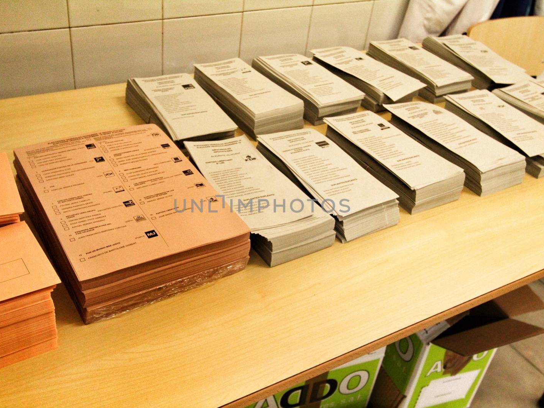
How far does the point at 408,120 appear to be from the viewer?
131cm

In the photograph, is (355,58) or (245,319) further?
(355,58)

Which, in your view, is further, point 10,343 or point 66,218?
point 66,218

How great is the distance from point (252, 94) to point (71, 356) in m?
0.79

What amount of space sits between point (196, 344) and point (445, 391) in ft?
3.42

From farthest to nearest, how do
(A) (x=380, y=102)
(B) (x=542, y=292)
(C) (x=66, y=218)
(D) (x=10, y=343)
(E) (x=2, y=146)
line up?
(B) (x=542, y=292) > (A) (x=380, y=102) > (E) (x=2, y=146) > (C) (x=66, y=218) > (D) (x=10, y=343)

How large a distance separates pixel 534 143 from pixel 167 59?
105 cm

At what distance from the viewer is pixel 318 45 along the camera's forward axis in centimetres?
187

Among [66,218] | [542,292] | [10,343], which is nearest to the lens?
[10,343]

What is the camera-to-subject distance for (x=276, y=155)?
111 centimetres

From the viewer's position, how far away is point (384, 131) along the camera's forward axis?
1254 mm

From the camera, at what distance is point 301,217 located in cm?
94

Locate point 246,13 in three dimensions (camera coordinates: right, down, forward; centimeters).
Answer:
(-8, -60, 162)

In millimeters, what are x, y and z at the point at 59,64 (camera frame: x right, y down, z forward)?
(-580, -379, 1383)

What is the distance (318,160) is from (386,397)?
82 cm

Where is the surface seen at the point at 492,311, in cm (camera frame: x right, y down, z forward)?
(64, 31, 149)

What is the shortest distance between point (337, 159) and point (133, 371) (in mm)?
634

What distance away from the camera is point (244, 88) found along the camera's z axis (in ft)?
4.32

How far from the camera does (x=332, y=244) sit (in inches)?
39.5

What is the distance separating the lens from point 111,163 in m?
0.95

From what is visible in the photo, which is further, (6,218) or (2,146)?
(2,146)

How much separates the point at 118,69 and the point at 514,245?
3.76ft

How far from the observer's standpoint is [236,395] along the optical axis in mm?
713
